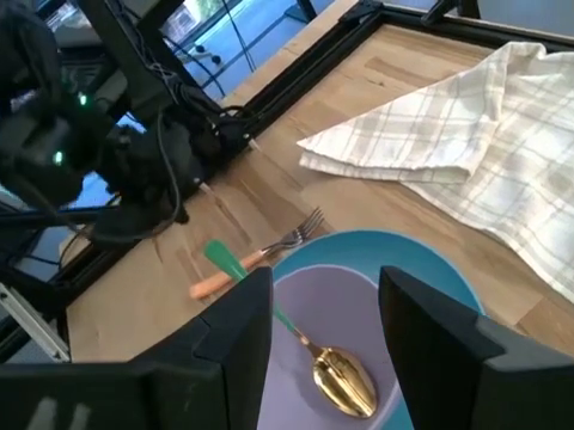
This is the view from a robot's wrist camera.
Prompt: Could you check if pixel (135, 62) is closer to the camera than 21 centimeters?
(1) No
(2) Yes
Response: 1

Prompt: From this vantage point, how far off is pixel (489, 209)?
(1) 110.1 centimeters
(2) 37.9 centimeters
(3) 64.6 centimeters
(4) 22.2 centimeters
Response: 2

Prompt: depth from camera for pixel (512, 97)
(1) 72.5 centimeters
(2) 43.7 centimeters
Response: 2

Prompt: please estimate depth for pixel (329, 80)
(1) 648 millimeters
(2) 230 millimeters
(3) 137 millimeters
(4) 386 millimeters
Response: 1

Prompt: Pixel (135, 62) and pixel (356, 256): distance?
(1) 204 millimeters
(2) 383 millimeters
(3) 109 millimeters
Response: 2

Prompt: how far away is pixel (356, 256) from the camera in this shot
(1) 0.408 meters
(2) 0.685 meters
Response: 1

